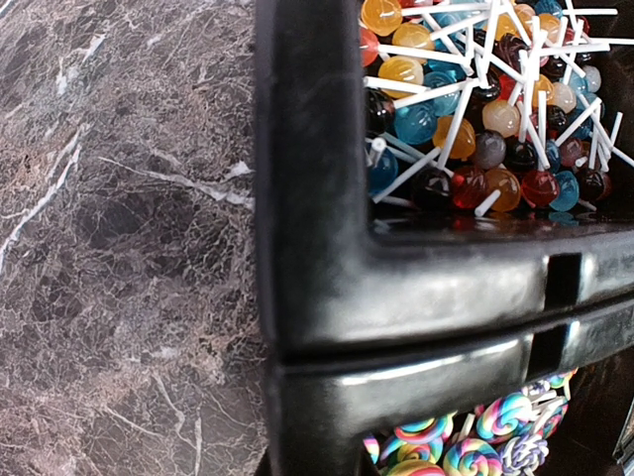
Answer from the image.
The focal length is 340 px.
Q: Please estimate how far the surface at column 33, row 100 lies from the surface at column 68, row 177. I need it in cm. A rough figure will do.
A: Approx. 6cm
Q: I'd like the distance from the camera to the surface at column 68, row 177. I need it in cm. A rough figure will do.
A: Approx. 15cm
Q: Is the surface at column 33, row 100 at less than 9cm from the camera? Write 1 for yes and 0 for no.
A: 0
